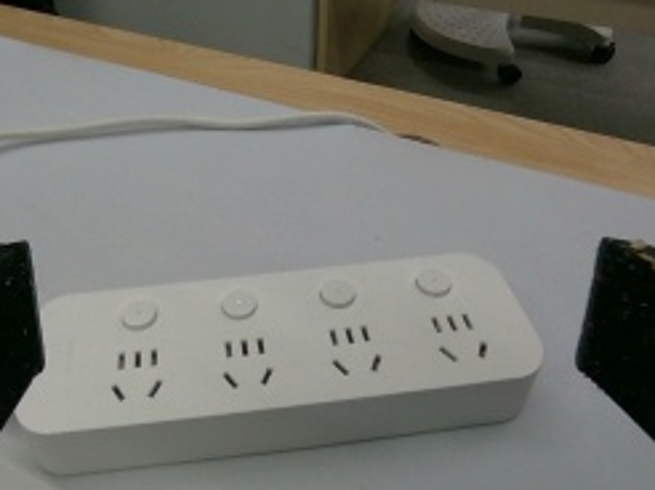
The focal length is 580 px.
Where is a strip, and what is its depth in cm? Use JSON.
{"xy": [280, 360], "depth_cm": 22.3}
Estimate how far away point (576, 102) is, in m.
1.62
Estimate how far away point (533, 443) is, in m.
0.23
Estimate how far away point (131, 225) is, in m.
0.34
